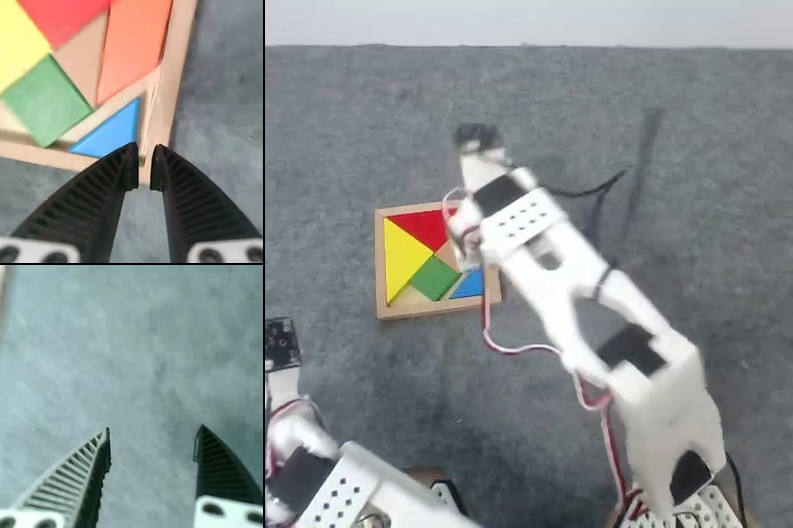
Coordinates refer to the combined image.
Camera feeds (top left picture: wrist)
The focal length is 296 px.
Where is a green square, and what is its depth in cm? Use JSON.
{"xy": [44, 101], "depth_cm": 15.3}
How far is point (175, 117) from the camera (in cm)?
15.5
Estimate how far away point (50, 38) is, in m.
0.145
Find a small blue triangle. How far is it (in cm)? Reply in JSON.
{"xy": [114, 134], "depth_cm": 15.4}
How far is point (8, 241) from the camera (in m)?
0.074
